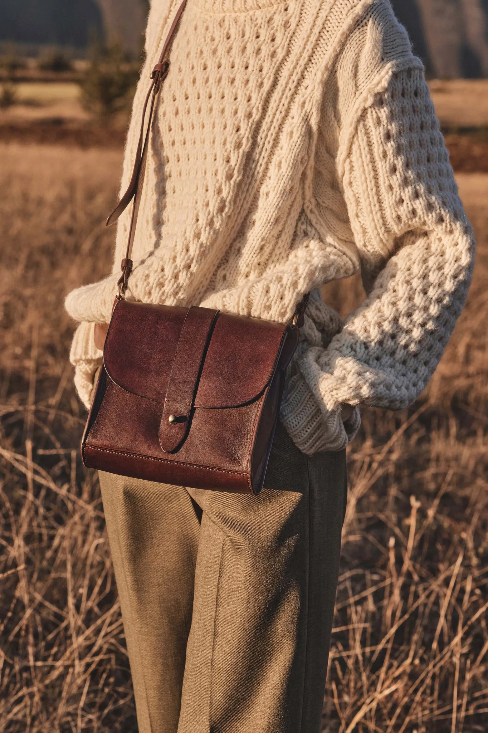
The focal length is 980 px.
1. Can you tell how far pixel column 225, row 207 is from the camera? A rough figure will do.
~1.3 m.
2. Estimate the true distance between the leather closure strap near column 185, row 375 and the bag front panel near column 199, row 442. A rough figure will do.
~0.1 m.
3. Q: distance between the knit sweater sleeve near column 394, row 260 and the bag flap near column 222, row 362? A rough figure will do.
~0.3 m.
4. Can you tell how far the bag flap near column 222, row 362 is from the camera? A rough figure will do.
~1.3 m.
5. How far apart are pixel column 395, row 172 and pixel column 252, row 242 in real space, point to point? A rough figure will do.
~0.2 m.
6. What depth does the camera see the knit sweater sleeve near column 394, row 260 at? A rough figure will do.
~1.3 m.
